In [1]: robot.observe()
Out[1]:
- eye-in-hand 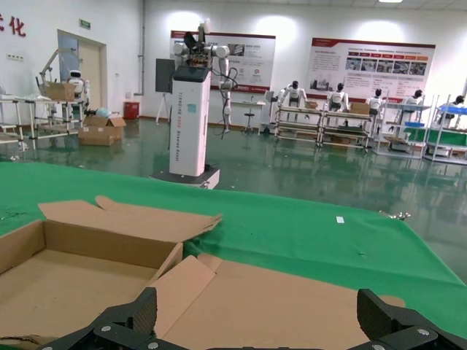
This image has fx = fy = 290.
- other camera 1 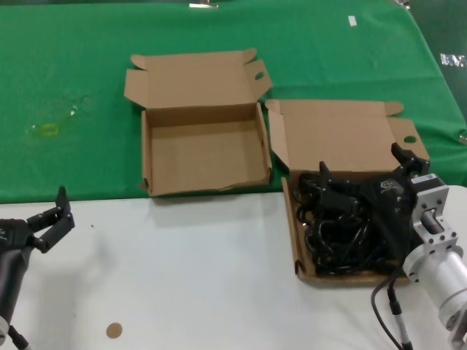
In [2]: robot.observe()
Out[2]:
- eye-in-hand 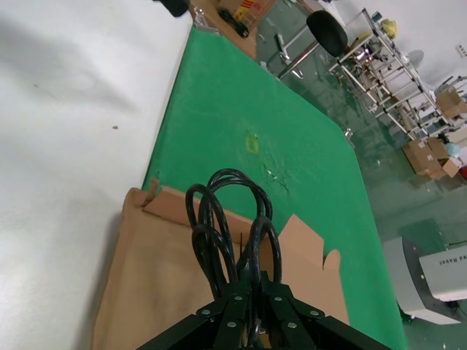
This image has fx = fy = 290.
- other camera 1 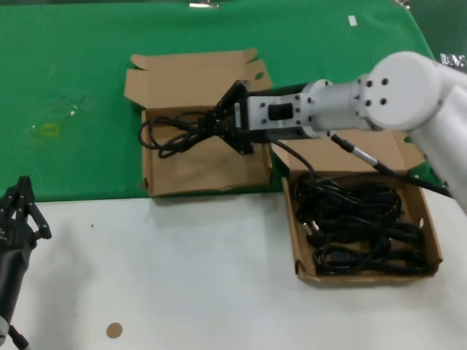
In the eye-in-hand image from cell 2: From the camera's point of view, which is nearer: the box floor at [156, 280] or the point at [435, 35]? That would be the box floor at [156, 280].
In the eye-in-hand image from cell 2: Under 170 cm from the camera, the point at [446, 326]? no
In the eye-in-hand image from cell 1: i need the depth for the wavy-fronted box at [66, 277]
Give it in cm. Somewhere near 42 cm.
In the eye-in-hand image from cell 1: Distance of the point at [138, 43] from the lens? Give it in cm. Close to 691 cm.
